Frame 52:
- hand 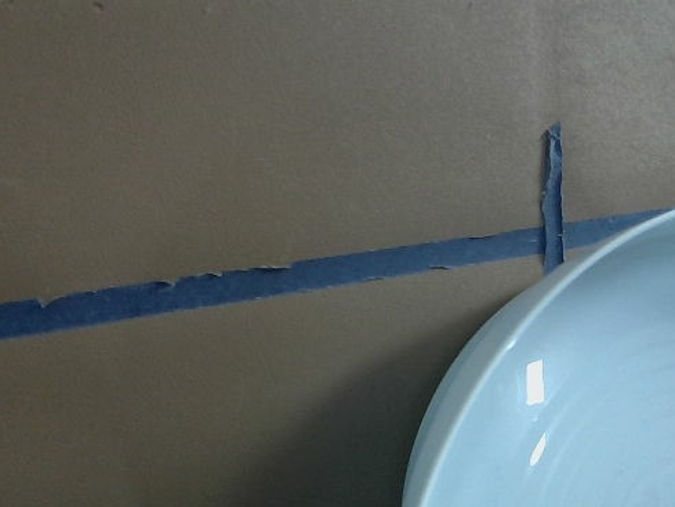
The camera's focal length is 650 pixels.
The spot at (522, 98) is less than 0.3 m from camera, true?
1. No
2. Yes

2. Yes

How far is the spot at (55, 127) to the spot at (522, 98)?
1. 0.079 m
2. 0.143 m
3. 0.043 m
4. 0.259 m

2. 0.143 m

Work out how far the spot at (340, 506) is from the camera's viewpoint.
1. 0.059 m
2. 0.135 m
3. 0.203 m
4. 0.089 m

3. 0.203 m

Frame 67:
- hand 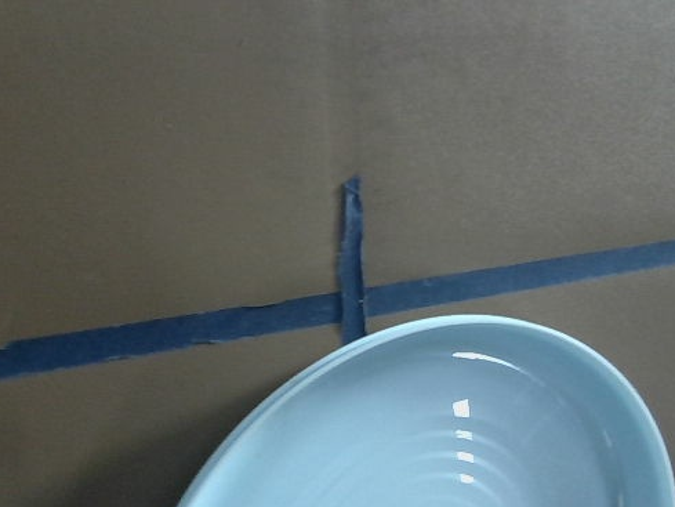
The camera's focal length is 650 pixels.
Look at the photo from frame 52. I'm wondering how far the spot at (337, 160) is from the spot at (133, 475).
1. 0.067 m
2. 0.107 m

2. 0.107 m

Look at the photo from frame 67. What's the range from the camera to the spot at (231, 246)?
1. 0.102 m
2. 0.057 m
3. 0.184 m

3. 0.184 m

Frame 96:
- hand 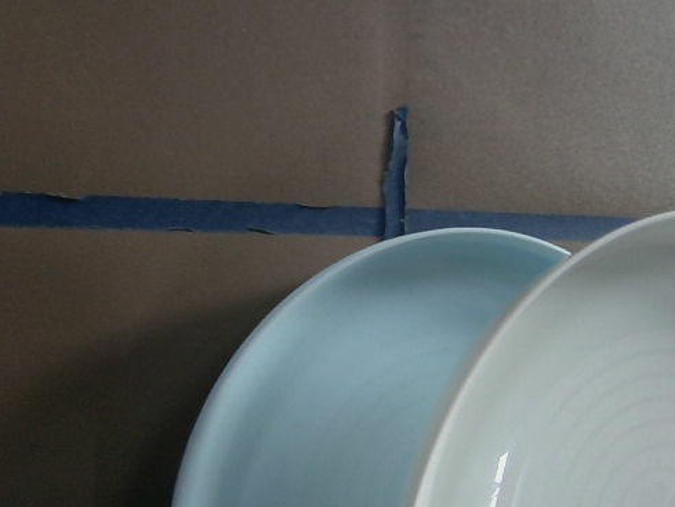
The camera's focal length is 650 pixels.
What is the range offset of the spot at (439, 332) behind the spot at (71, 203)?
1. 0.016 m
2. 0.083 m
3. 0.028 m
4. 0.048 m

3. 0.028 m

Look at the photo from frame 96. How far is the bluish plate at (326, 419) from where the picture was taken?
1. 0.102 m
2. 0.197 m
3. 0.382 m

2. 0.197 m

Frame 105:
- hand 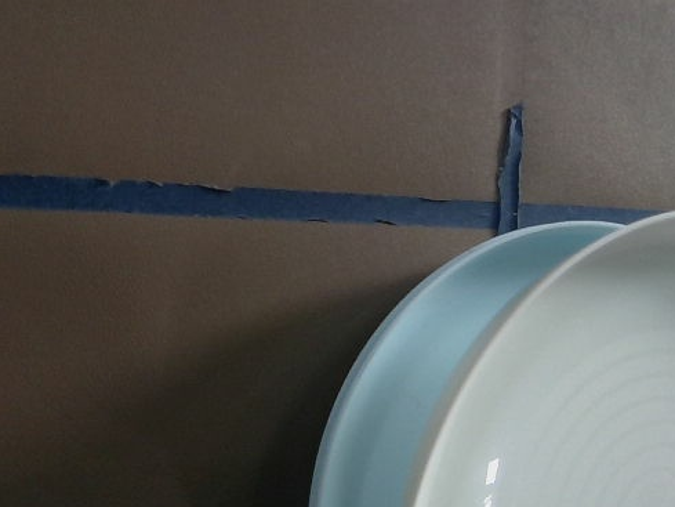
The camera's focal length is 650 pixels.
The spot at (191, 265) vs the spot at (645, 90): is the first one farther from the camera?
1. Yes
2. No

2. No

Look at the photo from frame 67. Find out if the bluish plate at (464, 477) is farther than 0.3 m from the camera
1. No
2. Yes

1. No

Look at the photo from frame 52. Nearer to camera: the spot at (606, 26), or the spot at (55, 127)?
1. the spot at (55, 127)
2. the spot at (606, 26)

1. the spot at (55, 127)

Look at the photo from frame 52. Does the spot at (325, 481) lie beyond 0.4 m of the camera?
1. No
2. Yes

1. No

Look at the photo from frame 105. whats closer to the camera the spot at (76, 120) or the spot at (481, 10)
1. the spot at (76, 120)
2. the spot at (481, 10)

1. the spot at (76, 120)

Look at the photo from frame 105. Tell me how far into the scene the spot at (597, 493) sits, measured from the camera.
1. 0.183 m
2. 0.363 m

1. 0.183 m

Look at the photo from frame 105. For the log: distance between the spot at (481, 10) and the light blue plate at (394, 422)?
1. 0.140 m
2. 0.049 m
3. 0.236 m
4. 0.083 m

1. 0.140 m

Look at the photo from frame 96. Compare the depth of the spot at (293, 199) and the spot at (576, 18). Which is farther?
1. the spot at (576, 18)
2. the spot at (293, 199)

1. the spot at (576, 18)

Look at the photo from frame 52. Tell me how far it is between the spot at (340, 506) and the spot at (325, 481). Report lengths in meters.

0.010 m

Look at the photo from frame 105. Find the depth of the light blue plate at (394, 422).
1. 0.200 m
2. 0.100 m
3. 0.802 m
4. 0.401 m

1. 0.200 m

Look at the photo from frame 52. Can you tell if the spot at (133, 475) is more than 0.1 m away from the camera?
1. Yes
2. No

1. Yes

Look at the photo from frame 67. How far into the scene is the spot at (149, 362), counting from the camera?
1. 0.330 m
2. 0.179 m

2. 0.179 m

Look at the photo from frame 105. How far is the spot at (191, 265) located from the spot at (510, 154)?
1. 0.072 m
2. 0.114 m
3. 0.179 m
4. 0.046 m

2. 0.114 m

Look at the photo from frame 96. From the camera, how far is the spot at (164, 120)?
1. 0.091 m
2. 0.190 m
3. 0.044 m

2. 0.190 m

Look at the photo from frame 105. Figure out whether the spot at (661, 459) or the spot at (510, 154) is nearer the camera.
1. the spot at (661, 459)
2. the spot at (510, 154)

1. the spot at (661, 459)

